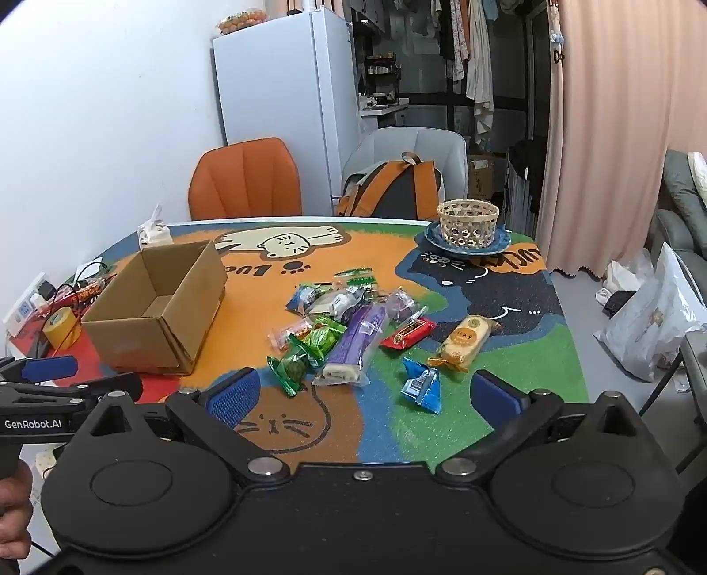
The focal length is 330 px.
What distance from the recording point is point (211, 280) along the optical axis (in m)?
0.452

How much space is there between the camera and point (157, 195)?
1.007m

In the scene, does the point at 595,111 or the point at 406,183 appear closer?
the point at 406,183

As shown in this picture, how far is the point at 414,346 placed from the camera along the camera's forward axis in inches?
15.56

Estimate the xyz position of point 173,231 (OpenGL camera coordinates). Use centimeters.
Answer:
(-54.8, 17.5, -83.1)

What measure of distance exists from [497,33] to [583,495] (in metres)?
3.525

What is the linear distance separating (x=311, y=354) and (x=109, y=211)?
3.075 feet

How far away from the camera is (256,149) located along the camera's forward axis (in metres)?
1.213

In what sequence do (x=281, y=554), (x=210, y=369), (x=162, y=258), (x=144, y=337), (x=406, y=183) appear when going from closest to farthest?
(x=281, y=554)
(x=144, y=337)
(x=210, y=369)
(x=162, y=258)
(x=406, y=183)

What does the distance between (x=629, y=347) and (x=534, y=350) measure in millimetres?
1165

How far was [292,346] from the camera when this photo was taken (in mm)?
365

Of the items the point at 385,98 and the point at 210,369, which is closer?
the point at 210,369

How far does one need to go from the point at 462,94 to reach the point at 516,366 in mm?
3167

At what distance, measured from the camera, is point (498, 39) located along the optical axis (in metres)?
2.259

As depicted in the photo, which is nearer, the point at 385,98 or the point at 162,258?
the point at 162,258

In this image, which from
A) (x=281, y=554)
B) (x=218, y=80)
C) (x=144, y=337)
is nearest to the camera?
(x=281, y=554)

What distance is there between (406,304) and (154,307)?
0.420 m

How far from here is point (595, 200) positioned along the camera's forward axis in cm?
140.6

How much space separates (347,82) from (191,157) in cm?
75.8

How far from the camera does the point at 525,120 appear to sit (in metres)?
2.665

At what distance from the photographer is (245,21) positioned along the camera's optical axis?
95.3cm

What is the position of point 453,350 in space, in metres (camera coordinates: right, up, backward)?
(0.099, -0.065, -0.352)

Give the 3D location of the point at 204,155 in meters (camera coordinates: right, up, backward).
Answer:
(-0.664, 0.567, -1.184)
